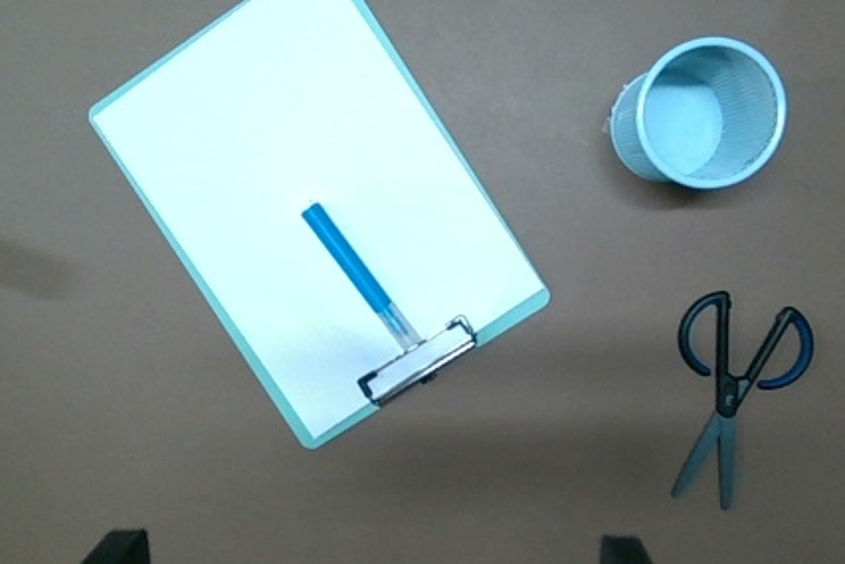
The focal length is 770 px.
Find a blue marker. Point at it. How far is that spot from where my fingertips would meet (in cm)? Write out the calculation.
Where the fingertips would meet: at (381, 555), depth: about 16.4 cm
Blue marker: at (359, 274), depth: about 56.3 cm
Ahead = object depth - fingertip depth = 56.3 - 16.4 = 39.9 cm
Right of the fingertips: about -4.3 cm
Down from the fingertips: about -6.2 cm
Straight-line distance = sqrt(ahead^2 + right^2 + down^2) = sqrt(39.9^2 + (-4.3)^2 + (-6.2)^2) = 40.6 cm
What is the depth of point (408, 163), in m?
0.565
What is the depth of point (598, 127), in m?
0.556
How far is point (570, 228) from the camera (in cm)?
56.4
